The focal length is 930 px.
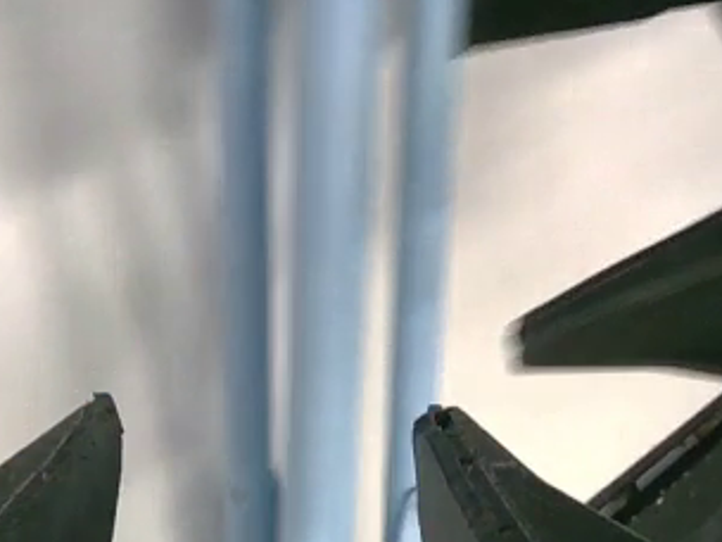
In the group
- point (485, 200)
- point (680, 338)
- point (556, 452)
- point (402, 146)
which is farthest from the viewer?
point (556, 452)

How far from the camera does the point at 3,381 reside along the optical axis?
0.23 meters

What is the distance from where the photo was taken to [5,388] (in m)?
0.23

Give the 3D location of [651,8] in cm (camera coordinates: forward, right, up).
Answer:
(23.8, 7.2, 6.5)

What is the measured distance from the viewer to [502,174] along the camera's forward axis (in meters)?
0.34

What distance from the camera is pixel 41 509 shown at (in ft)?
0.33

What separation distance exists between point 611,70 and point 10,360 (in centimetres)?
25.2

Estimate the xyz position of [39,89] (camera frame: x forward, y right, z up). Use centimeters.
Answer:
(21.6, -7.6, 4.3)

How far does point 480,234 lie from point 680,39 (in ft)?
0.44

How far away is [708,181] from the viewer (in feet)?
1.44

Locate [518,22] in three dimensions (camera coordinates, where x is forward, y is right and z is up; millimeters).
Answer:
(232, 38, 61)

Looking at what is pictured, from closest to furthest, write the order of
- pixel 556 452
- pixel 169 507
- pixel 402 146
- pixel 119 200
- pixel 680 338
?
pixel 680 338 → pixel 402 146 → pixel 119 200 → pixel 169 507 → pixel 556 452

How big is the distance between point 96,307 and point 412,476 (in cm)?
9.4

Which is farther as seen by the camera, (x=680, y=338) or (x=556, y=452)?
(x=556, y=452)

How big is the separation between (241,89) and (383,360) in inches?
4.87

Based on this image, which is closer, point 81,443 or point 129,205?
point 81,443

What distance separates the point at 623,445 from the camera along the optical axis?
1.452ft

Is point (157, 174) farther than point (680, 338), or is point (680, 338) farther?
point (157, 174)

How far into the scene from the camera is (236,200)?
0.22 meters

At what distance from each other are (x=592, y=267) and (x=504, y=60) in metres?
0.11

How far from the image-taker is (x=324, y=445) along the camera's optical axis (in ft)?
0.69

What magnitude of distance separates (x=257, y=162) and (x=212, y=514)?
118 mm

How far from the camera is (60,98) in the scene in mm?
220
